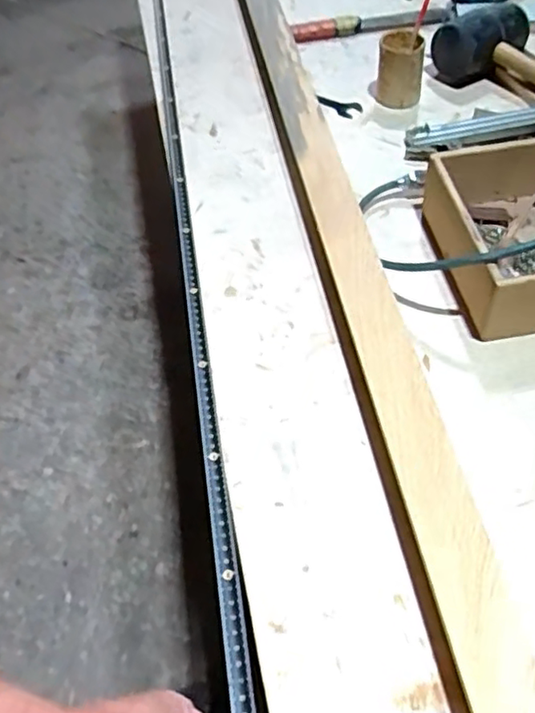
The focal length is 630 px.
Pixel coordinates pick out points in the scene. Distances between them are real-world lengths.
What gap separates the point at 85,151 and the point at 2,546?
1232 millimetres

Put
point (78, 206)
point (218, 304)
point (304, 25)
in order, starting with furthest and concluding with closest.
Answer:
point (78, 206), point (304, 25), point (218, 304)

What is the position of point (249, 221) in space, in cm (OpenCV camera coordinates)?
(-2.2, -16.3, 75.7)

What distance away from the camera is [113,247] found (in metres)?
1.77

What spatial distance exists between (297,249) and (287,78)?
0.29 m

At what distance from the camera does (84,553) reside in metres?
1.32

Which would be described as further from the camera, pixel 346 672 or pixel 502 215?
pixel 502 215

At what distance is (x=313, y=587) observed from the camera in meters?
0.51

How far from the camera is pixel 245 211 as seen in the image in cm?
77.3

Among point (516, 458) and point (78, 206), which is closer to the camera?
point (516, 458)

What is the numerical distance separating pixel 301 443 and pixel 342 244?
0.22m

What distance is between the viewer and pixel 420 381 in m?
0.55

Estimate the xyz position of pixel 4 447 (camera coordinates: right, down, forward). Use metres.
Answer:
(-0.602, 0.206, 1.486)

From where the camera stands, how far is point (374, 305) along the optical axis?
61.6 centimetres

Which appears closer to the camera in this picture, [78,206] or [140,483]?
[140,483]

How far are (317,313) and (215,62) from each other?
0.56 metres

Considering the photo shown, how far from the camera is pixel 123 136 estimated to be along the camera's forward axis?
2011mm

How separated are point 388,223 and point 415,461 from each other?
35.0 centimetres

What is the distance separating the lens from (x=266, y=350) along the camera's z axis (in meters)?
0.65

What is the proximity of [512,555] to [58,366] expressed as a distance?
1308 mm

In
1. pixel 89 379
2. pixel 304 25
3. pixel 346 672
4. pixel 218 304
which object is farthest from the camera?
pixel 89 379

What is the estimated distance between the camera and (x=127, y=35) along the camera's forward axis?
2280 millimetres

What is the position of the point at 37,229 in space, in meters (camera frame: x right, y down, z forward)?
(-0.670, -0.370, 1.847)
